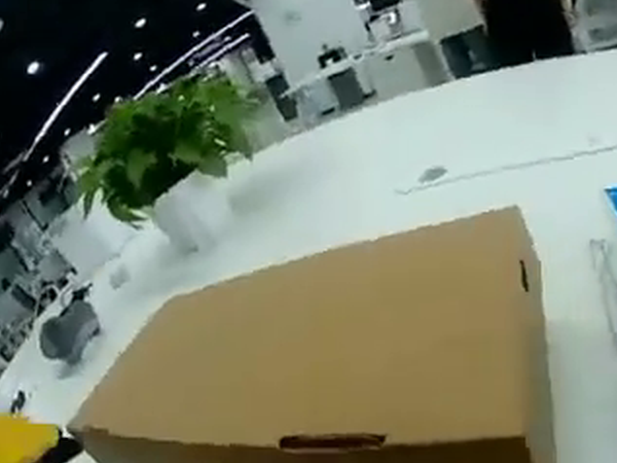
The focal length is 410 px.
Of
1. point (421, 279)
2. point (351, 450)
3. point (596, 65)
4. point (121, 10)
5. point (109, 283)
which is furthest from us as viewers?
point (121, 10)

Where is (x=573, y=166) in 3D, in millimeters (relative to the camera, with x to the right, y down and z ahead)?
(280, -82, 376)

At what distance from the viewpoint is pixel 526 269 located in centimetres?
15.7

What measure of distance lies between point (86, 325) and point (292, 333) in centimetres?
65.7

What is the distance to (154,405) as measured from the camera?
0.199 meters

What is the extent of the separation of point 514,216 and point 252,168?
990 millimetres

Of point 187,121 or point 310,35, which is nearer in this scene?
point 187,121

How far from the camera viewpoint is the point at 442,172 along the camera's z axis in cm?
50.8

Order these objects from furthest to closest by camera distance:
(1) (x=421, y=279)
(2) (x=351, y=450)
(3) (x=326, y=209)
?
(3) (x=326, y=209) → (1) (x=421, y=279) → (2) (x=351, y=450)

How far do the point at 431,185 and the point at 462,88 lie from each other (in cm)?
50.0

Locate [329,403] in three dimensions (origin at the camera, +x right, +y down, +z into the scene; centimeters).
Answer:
(0.6, 5.9, 13.3)

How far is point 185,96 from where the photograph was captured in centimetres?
68.7

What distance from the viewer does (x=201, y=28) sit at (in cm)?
589.9

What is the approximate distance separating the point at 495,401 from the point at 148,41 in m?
6.612

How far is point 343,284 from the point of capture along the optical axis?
8.19 inches

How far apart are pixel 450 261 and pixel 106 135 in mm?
677

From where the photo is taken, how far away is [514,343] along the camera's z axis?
115mm

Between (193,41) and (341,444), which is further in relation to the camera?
(193,41)

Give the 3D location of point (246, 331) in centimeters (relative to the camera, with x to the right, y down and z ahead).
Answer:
(-3.5, 5.3, 21.9)

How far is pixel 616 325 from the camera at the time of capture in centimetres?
19.6

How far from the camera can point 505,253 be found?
0.164m

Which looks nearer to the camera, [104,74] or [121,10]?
[121,10]

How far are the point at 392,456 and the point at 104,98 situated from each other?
24.440 feet
